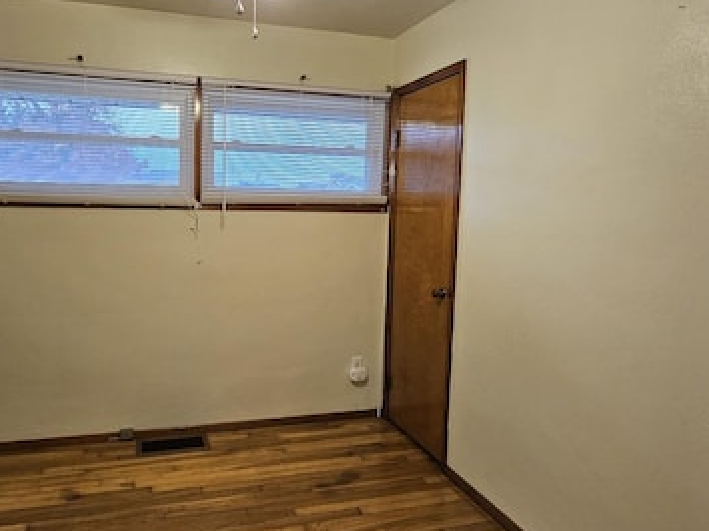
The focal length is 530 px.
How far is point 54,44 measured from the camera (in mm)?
2477

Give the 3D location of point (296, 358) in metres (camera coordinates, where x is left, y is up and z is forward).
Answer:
(0.37, -0.56, 3.22)

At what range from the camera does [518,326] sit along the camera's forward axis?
2.35 metres

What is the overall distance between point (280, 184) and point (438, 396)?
1.45m

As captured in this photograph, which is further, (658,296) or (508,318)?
(508,318)

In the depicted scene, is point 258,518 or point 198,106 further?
point 198,106

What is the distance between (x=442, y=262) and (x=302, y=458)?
4.18ft

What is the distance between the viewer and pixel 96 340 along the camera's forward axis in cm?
274

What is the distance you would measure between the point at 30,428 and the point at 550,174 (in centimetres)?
281

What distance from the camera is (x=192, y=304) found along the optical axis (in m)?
2.92

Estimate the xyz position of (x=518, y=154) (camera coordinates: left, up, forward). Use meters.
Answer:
(-0.66, 0.47, 2.34)

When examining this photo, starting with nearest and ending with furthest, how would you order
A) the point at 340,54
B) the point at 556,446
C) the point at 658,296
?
the point at 658,296 → the point at 556,446 → the point at 340,54

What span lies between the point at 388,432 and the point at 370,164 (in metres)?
1.62

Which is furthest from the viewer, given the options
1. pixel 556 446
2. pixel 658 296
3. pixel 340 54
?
pixel 340 54

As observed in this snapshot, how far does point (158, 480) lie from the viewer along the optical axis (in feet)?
8.18

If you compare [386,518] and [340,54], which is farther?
[340,54]

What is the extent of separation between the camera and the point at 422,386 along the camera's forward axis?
9.98 ft

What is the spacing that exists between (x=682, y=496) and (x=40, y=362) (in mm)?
2779

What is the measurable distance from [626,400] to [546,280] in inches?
20.4

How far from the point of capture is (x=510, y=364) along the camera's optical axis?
2.40 meters

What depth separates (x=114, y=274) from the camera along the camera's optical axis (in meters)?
2.73

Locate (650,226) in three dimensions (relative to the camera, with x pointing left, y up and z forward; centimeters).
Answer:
(-90, 12, 180)

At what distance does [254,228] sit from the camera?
9.87 ft
